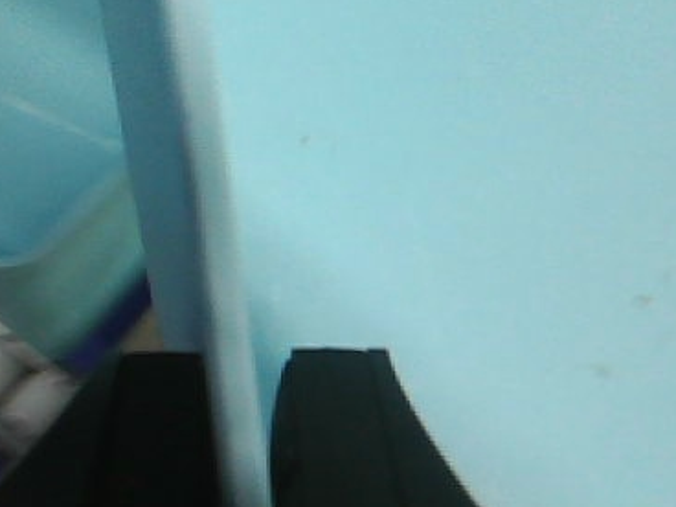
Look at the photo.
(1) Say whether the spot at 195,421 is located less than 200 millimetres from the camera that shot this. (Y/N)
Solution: Y
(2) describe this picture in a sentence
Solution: A blurry close-up from a wrist cam showing black gripper fingers on either side of the edge of a pale blue, bin-like wall, with another light-blue container out of focus on the left.
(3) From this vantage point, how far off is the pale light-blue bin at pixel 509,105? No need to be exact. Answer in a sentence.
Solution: The pale light-blue bin at pixel 509,105 lies at roughly 209 millimetres from the camera.
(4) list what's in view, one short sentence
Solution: Two black gripper fingers, a large pale blue panel with an upright edge, a blurry light-blue container at left, and some blurry greyish-white stuff at lower left.
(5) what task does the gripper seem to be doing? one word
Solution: Grasping
